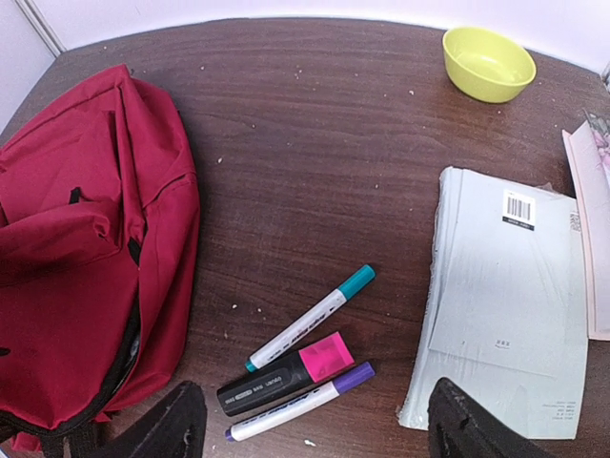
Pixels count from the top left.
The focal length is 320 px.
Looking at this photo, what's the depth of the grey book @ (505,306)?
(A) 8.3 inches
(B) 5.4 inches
A

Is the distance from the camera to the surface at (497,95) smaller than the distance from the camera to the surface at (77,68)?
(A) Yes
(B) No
A

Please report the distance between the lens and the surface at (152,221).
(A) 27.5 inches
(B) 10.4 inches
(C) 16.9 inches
B

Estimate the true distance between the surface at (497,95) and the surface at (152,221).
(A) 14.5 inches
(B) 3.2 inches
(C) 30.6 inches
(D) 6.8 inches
A

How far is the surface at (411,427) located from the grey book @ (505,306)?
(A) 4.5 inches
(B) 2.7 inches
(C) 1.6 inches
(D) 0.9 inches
A

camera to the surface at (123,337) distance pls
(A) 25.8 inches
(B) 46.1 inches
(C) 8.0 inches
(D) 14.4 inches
C

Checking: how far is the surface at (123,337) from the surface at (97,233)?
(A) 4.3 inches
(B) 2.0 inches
A

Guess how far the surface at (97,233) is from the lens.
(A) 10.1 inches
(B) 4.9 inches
A

